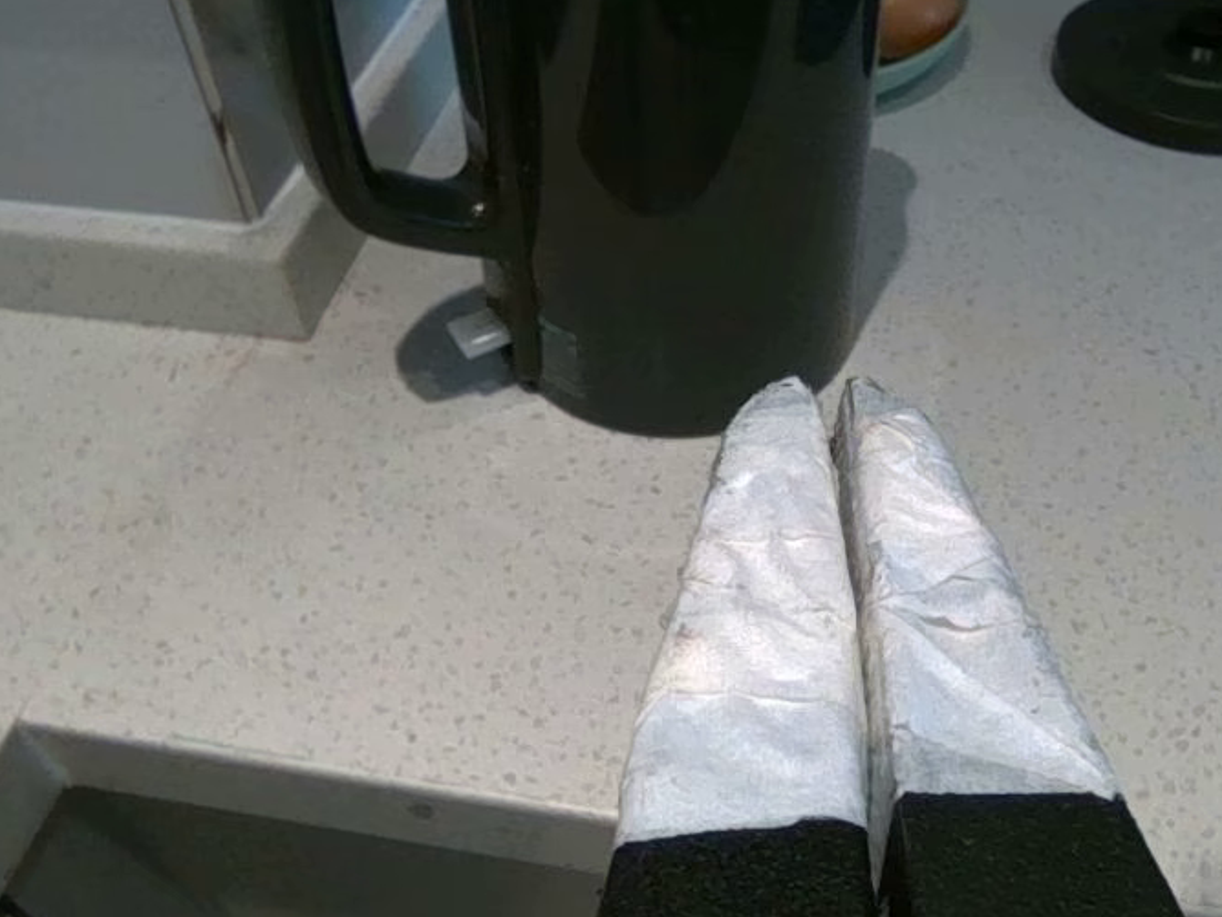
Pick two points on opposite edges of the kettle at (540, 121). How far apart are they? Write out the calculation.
True size ≈ 16.8 cm
Opposite edges: (291, 121), (868, 121)
Size in pixels = 868 - 291 = 577 px
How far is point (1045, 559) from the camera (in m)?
0.389
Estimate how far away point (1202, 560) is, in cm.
38.9
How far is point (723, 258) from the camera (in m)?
0.370
